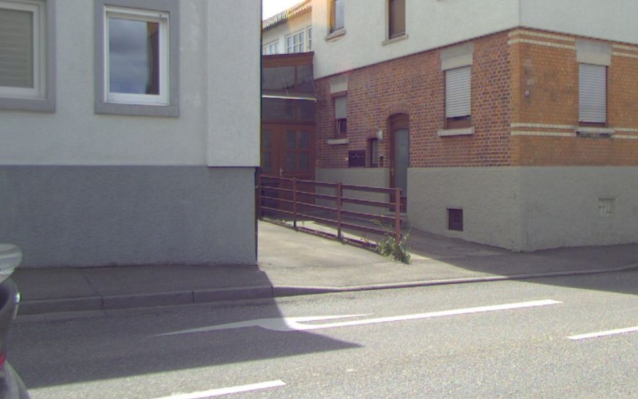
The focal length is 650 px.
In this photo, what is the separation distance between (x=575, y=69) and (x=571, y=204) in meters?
2.79

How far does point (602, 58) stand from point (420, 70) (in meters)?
4.11

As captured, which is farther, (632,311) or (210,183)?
(210,183)

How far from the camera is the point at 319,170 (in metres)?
20.0

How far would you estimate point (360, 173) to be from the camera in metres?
17.9

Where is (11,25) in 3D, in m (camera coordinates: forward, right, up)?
(12.38, -5.71, 3.12)

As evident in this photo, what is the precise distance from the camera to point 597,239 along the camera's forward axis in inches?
548

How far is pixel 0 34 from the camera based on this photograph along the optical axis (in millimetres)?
12270

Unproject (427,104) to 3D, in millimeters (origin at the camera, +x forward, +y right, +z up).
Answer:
(15229, 2573, 2163)

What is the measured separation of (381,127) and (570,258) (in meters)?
6.65

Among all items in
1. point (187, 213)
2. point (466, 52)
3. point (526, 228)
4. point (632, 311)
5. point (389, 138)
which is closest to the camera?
point (632, 311)

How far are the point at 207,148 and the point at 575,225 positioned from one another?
26.8ft

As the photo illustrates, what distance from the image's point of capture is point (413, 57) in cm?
1564

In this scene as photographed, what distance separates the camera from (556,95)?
13.3 m

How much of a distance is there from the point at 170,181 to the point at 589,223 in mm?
9021

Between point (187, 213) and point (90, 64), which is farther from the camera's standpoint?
point (187, 213)

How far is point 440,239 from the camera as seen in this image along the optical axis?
14013mm

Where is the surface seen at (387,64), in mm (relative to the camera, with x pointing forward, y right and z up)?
(16683, 1792, 3357)

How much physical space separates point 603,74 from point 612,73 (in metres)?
0.27

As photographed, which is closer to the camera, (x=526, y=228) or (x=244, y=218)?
(x=244, y=218)

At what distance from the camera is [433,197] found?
15.1 meters

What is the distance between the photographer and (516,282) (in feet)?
31.1

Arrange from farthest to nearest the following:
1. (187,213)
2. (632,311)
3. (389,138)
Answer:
(389,138) > (187,213) > (632,311)
